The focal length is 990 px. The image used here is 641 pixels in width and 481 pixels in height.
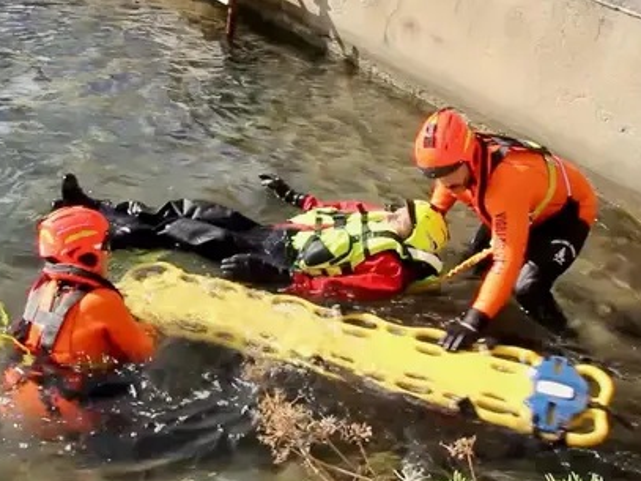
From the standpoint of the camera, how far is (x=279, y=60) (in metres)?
9.32

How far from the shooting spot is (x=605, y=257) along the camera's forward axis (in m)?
6.37

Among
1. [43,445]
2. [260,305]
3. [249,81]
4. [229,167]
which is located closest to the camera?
[43,445]

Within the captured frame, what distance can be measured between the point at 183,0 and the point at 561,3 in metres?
5.07

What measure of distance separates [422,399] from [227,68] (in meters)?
5.19

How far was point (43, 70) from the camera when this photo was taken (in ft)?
27.7

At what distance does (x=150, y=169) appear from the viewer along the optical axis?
22.9ft

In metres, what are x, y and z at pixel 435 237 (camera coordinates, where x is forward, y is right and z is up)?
(5.50, 0.64, 0.02)

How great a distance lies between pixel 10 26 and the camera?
9.40 metres

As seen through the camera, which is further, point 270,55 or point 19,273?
point 270,55

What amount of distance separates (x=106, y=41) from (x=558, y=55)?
4.33 m

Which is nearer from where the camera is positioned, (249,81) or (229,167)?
(229,167)

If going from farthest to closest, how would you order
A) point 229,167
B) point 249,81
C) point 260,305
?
point 249,81 > point 229,167 > point 260,305

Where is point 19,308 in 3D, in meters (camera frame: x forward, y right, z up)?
(5.25, -1.58, -0.36)

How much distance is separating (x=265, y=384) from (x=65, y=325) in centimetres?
104

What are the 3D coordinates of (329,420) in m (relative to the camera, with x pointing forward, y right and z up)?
(4.04, 0.04, -0.73)

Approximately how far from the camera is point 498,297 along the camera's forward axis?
481 centimetres

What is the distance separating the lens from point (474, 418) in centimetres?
451

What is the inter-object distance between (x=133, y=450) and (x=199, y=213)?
190 cm

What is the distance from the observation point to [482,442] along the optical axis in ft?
14.6

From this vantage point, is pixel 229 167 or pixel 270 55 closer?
pixel 229 167

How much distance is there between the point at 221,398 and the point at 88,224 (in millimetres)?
1063

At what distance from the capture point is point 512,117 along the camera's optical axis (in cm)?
757
